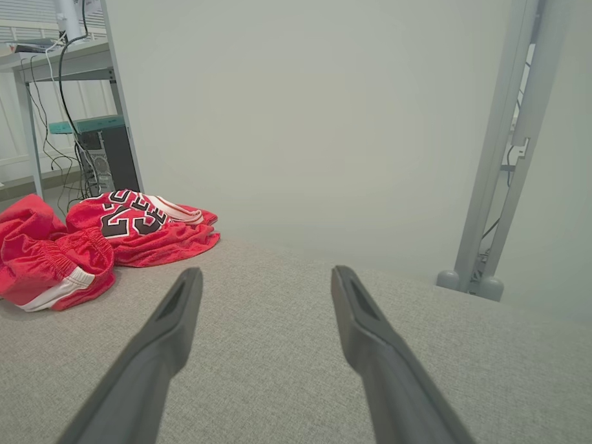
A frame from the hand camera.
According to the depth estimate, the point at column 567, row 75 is 48.5 cm from the camera.
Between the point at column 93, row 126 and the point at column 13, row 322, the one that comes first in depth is the point at column 13, row 322.
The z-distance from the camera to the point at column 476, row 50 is 51.6 cm.
